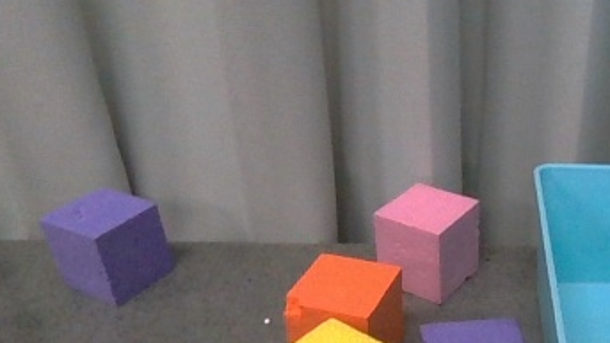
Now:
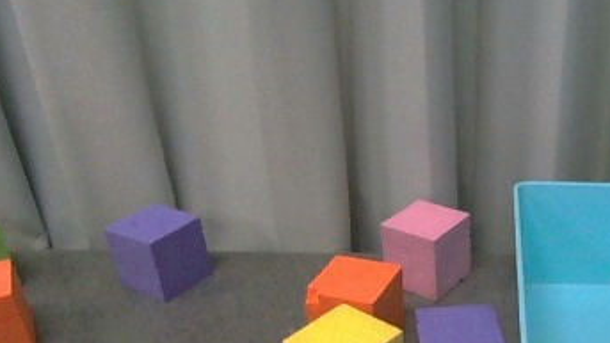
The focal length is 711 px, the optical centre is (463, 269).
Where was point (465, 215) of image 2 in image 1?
[473, 203]
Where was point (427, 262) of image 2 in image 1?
[430, 259]
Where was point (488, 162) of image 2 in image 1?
[497, 138]
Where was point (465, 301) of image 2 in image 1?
[475, 306]
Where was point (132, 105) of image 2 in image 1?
[72, 69]
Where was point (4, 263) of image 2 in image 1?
out of view
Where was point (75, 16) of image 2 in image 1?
out of view
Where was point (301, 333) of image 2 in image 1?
out of view
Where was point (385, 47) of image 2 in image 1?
out of view
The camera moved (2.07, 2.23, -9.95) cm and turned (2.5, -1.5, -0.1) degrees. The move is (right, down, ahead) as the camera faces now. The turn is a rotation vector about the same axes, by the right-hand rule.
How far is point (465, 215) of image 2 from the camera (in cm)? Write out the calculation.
Match in image 1: (473, 203)
Lens distortion: small
With the camera's turn undone = (473, 203) rotated by (-2.5, 1.5, 0.1) degrees = (492, 234)
Disparity in x = 492 - 465 = 27 px
Pixels from centre = 492 - 463 = 29 px
Depth = (focal length × move right - pixels from centre × move ahead) / disparity = (711 × 2.07 - 29 × (-9.95)) / 27 = (1471.77 - (-288.55)) / 27 = 1760.32 / 27 = 65.2 cm
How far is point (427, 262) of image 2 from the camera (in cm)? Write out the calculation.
Match in image 1: (430, 259)
Lens distortion: small
With the camera's turn undone = (430, 259) rotated by (-2.5, 1.5, 0.1) degrees = (449, 290)
Disparity in y = 290 - 262 = 28 px
Pixels from centre = 290 - 269 = 21 px
Depth = (focal length × move down - pixels from centre × move ahead) / disparity = (711 × 2.23 - 21 × (-9.95)) / 28 = (1585.53 - (-208.95)) / 28 = 1794.48 / 28 = 64.1 cm
